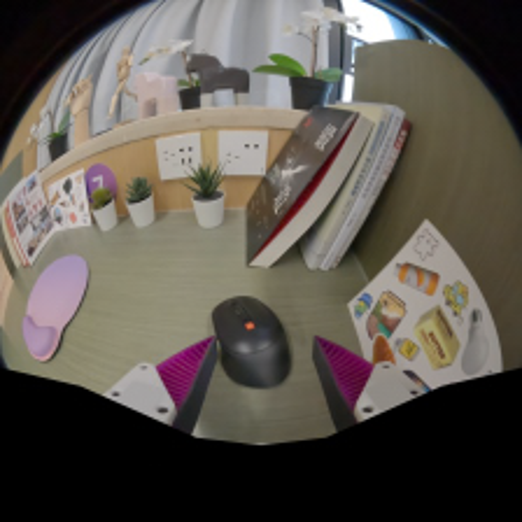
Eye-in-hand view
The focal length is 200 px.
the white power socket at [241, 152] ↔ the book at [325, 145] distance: 188 millimeters
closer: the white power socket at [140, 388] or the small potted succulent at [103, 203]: The white power socket
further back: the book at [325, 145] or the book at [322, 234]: The book at [322, 234]
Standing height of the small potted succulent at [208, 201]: 103 millimeters
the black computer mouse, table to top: 34 millimeters
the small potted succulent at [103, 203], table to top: 86 millimeters
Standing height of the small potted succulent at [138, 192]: 94 millimeters
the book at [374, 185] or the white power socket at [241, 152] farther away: The white power socket
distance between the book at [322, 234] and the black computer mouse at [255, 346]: 166 millimeters
